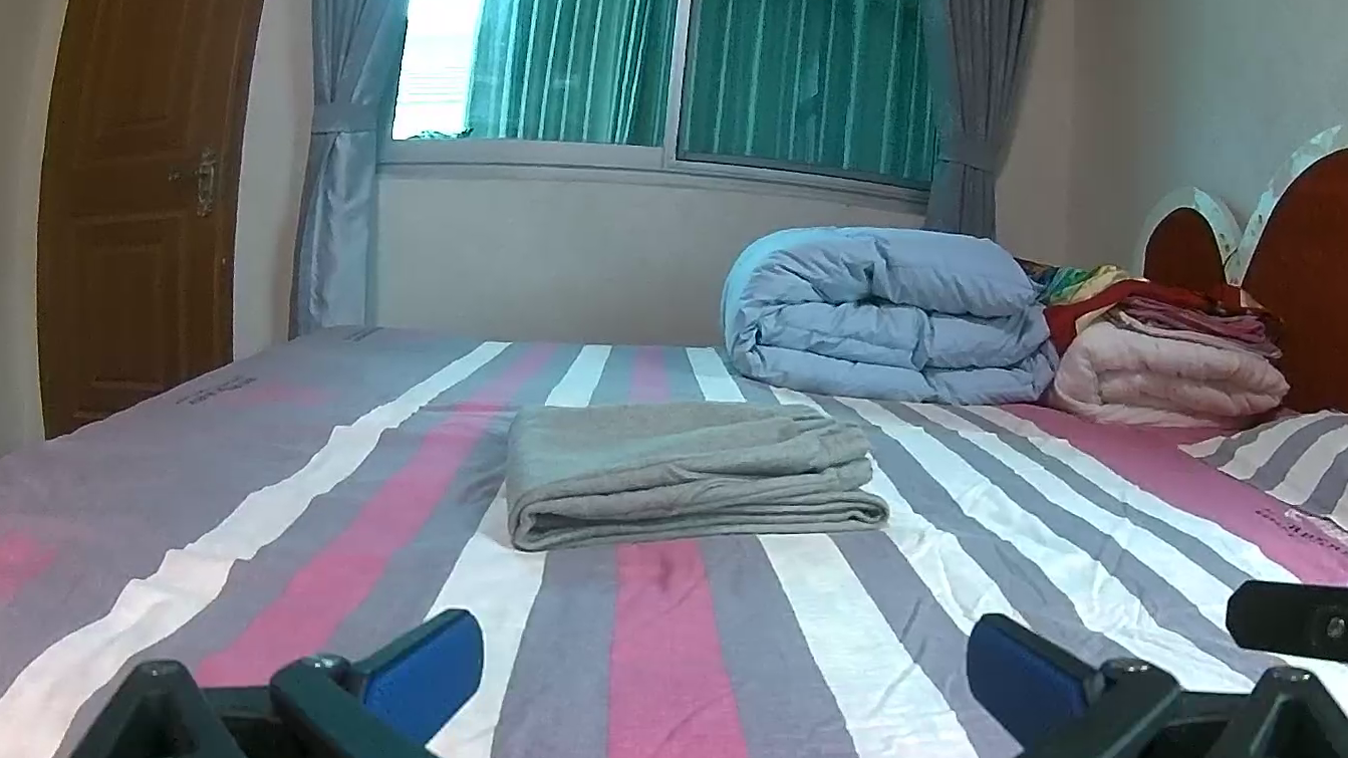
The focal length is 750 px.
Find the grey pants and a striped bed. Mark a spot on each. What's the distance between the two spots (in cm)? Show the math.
Grey pants: pixel (692, 474), depth ≈ 53.4 cm
Striped bed: pixel (245, 524), depth ≈ 45.8 cm
Difference across the image ≈ 32.6 cm
Depth difference = 53.4 - 45.8 = 7.6 cm
Total distance = √(difference across the image² + depth difference²) = √(32.6² + 7.6²) = 33.5 cm
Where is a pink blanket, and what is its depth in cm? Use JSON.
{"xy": [1168, 379], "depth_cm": 115.3}
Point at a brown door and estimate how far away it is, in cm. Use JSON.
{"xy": [160, 133], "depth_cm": 153.3}
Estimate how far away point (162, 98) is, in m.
1.510
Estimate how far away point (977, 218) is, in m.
1.979
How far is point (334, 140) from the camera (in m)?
1.572
